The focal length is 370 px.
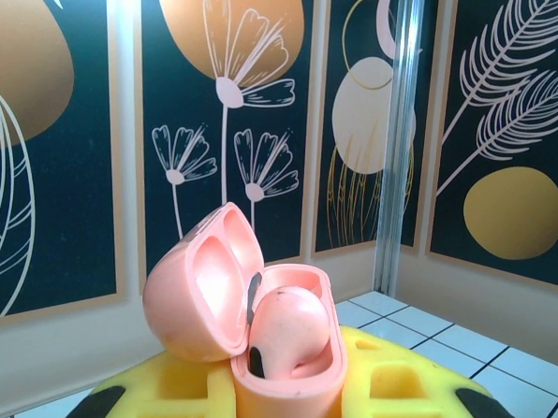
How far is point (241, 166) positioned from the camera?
2.056 feet

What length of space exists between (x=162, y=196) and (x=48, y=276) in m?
0.179

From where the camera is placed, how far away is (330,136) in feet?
2.447

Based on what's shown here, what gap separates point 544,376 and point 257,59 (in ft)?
2.218

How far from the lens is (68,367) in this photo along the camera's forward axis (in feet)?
1.658

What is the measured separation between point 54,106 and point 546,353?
878 mm

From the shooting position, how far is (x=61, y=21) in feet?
1.442

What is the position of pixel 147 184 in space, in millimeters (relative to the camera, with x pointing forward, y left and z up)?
(534, 189, 35)

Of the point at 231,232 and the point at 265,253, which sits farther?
the point at 265,253

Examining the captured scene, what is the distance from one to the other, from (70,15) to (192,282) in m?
0.510

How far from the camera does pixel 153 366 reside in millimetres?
71

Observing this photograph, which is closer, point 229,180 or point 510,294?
point 229,180

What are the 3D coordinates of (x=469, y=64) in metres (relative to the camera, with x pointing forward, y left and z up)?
(0.738, -0.385, 0.291)

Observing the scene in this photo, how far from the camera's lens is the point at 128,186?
518 millimetres

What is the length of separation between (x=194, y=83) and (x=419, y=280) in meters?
0.654

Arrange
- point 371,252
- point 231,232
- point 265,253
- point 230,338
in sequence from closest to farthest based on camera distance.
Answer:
point 230,338 → point 231,232 → point 265,253 → point 371,252

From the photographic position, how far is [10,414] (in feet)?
1.479

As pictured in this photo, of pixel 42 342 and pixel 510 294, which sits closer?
pixel 42 342

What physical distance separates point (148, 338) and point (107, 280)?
0.388ft

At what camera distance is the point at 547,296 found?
65.8 cm

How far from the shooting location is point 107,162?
1.626 feet

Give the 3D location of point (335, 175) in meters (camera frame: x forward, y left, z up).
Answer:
(0.774, -0.119, 0.070)

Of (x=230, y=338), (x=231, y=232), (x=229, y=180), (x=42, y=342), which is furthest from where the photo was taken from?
(x=229, y=180)
